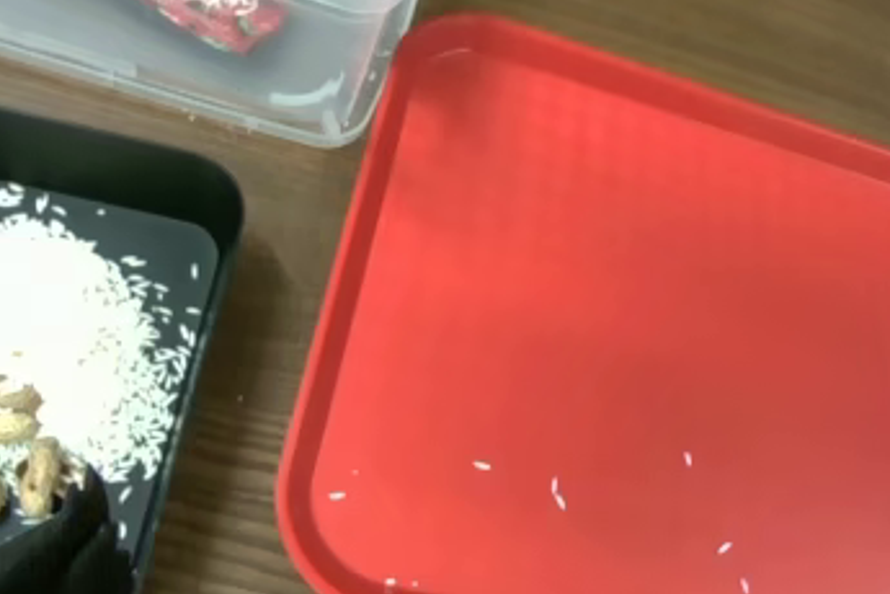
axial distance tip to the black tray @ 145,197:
25.0 centimetres
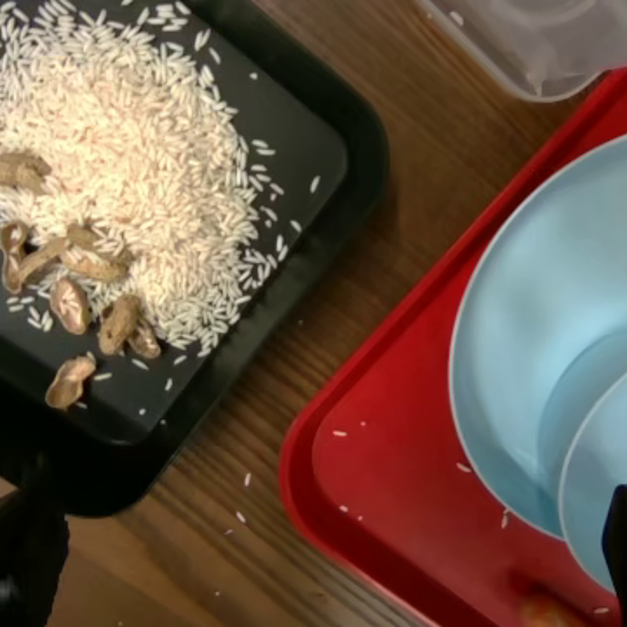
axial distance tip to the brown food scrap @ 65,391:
12.8 centimetres
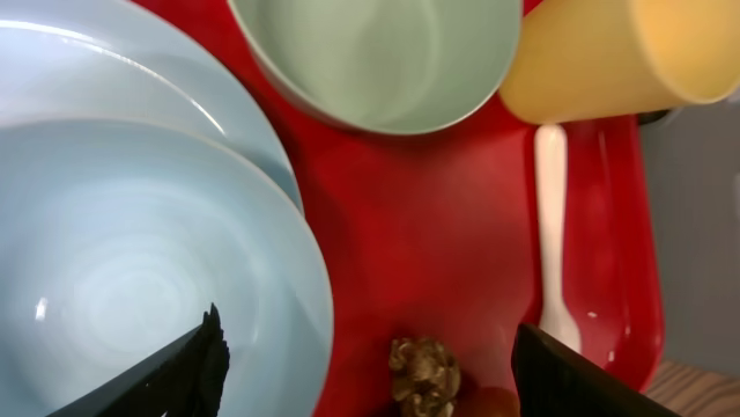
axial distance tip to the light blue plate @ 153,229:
5.5 centimetres
